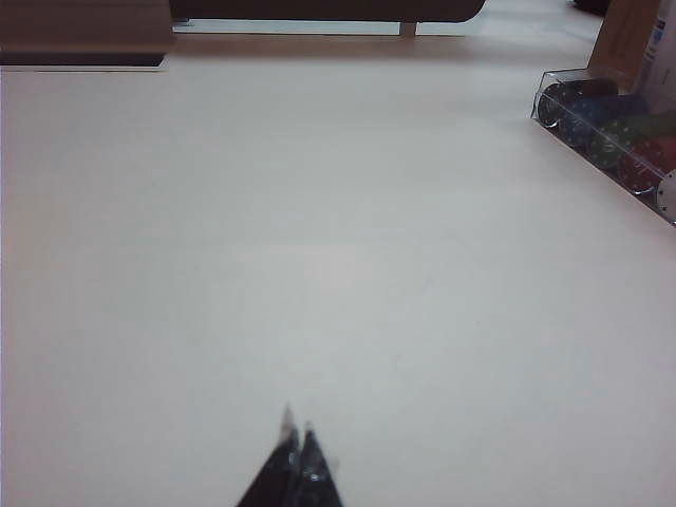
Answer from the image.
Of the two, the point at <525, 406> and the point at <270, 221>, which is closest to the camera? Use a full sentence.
In the comparison between the point at <525, 406> and the point at <270, 221>, the closer to the camera is the point at <525, 406>.

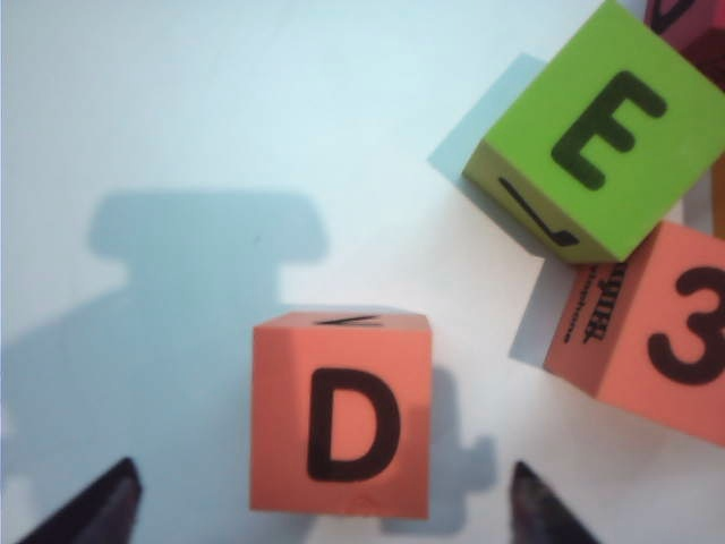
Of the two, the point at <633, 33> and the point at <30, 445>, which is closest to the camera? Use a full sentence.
In the comparison between the point at <633, 33> and the point at <30, 445>, the closer to the camera is the point at <633, 33>.

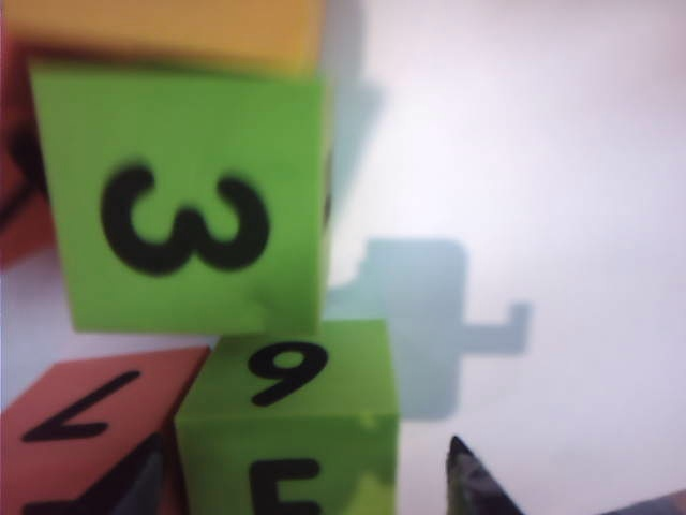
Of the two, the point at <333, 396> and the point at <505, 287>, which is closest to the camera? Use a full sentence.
In the comparison between the point at <333, 396> and the point at <505, 287>, the closer to the camera is the point at <333, 396>.

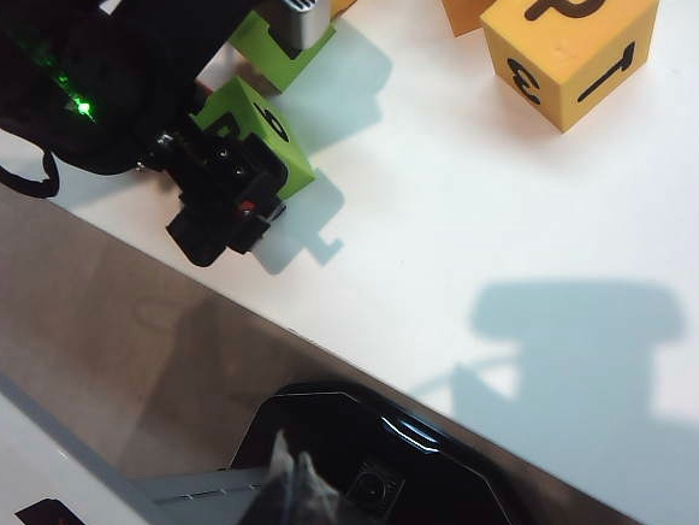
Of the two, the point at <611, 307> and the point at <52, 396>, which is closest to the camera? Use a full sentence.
In the comparison between the point at <611, 307> and the point at <52, 396>, the closer to the camera is the point at <611, 307>.

